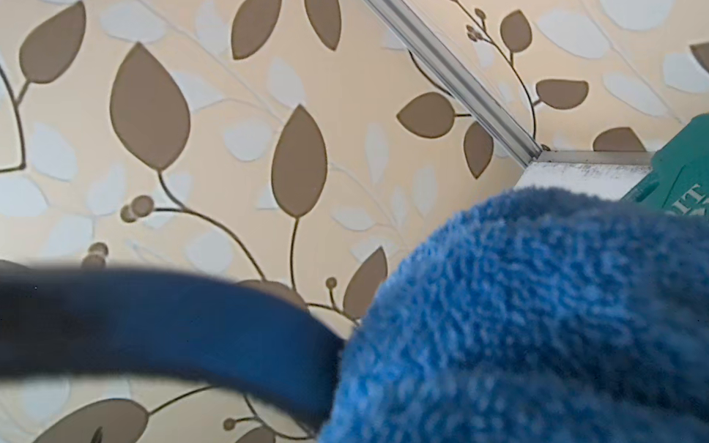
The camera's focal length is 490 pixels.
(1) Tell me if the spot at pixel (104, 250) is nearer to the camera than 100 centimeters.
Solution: Yes
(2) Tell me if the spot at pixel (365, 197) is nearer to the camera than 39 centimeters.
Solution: No
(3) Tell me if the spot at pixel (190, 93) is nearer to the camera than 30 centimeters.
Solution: No
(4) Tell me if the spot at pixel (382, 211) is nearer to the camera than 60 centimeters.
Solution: No
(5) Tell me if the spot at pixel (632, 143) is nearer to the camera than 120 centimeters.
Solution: Yes
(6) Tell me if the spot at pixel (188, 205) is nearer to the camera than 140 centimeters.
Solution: Yes
